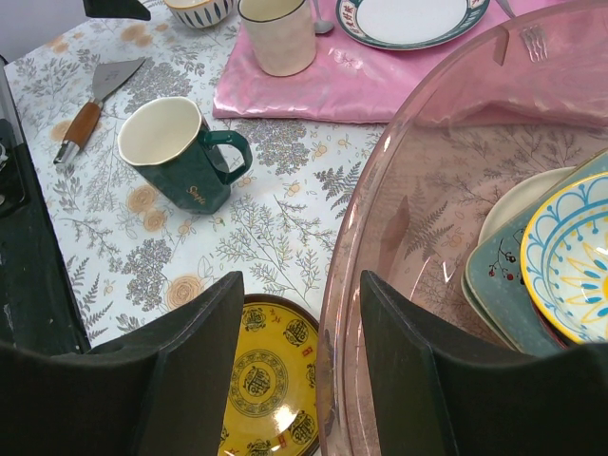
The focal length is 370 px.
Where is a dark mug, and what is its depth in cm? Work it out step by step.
Position in the image: (167, 142)
Endpoints: (133, 114), (229, 185)
Size in pixels = sqrt((229 - 133)^2 + (185 - 114)^2) = 119 px
Real size ≈ 11.4 cm
Depth = focal length * real size / size in pixels = 370 * 11.4 / 119 = 35.4 cm
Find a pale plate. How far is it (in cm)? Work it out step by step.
Position in the image: (385, 24)
Endpoints: (340, 25), (474, 25)
Size in pixels = 474 - 340 = 134 px
Real size ≈ 16.9 cm
Depth = focal length * real size / size in pixels = 370 * 16.9 / 134 = 46.7 cm
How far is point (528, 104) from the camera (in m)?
0.371
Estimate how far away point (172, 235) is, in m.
0.423
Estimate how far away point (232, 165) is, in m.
0.453
